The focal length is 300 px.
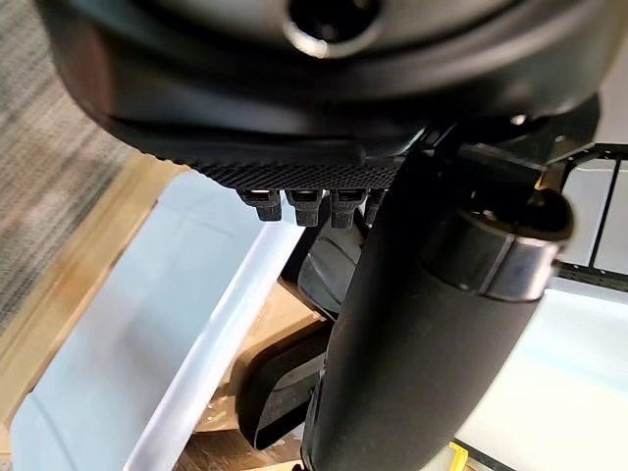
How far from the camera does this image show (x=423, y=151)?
5.7 centimetres

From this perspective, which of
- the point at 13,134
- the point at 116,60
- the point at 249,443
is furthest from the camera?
the point at 13,134

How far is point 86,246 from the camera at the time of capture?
530 millimetres

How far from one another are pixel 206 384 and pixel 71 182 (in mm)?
481

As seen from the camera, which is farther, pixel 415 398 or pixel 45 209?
pixel 45 209

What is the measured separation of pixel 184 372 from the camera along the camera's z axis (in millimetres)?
252

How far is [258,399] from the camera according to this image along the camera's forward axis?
0.34m

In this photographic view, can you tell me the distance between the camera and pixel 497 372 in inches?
2.53

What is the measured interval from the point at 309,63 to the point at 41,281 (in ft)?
2.18

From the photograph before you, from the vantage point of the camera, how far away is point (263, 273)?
0.834ft

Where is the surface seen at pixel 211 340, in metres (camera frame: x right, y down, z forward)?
(-0.097, 0.075, 0.246)

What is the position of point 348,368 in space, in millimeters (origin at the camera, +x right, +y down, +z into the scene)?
(5, 27, 67)

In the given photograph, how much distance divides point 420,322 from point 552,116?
4.3 cm

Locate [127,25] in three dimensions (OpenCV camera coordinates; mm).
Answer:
(-28, -32, 41)

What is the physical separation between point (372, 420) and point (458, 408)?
19 millimetres

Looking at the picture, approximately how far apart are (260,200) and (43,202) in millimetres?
545

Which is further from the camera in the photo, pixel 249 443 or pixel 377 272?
pixel 249 443

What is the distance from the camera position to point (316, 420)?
0.255ft

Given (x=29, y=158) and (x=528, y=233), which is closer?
(x=528, y=233)

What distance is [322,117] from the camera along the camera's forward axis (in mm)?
54

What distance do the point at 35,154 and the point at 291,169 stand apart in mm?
597

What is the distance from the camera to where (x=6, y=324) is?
471mm

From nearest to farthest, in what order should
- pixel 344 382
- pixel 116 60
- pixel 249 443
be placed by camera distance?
1. pixel 116 60
2. pixel 344 382
3. pixel 249 443
